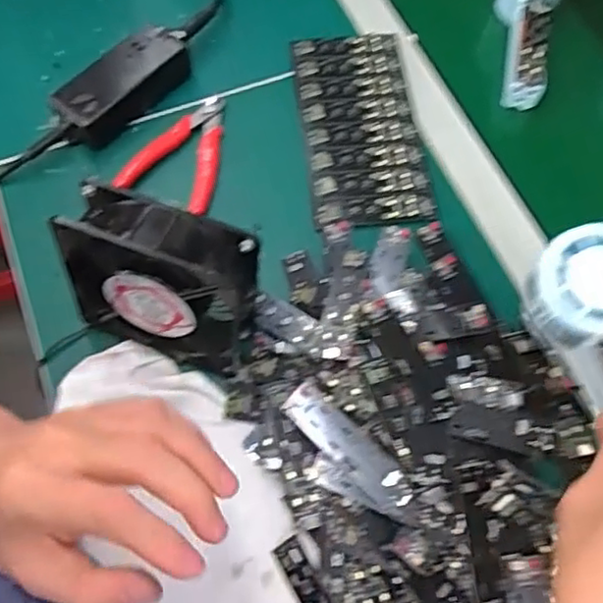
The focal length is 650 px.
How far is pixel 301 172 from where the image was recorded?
0.529 metres

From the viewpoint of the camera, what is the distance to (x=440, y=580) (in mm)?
390

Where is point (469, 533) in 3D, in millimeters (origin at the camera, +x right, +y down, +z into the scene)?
(100, 137, 393)

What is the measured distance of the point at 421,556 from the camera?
0.383 metres

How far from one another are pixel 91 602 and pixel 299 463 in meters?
0.161

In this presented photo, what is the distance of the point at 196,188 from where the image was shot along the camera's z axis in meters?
0.523

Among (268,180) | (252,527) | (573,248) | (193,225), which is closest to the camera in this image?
(573,248)

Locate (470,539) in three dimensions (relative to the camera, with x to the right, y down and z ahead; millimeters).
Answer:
(101, 141, 395)

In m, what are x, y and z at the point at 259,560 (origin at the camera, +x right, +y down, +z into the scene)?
(-0.026, 0.162, 0.419)

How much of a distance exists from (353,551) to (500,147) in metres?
0.470

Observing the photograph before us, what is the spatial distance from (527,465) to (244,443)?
0.183 metres

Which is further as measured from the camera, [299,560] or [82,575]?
[299,560]

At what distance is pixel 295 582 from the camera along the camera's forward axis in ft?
1.347

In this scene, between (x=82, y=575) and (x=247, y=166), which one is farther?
(x=247, y=166)

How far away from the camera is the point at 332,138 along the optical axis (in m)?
0.549

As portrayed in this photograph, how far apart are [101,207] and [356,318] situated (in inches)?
7.18

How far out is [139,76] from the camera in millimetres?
533

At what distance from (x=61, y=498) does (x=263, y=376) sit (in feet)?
0.617

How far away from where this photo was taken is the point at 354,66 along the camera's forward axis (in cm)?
58.0

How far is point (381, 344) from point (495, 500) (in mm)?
117

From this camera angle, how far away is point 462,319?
45.8 cm

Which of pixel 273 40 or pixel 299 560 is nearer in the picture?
pixel 299 560

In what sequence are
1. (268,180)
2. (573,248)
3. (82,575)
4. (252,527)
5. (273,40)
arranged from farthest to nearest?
(273,40), (268,180), (252,527), (573,248), (82,575)
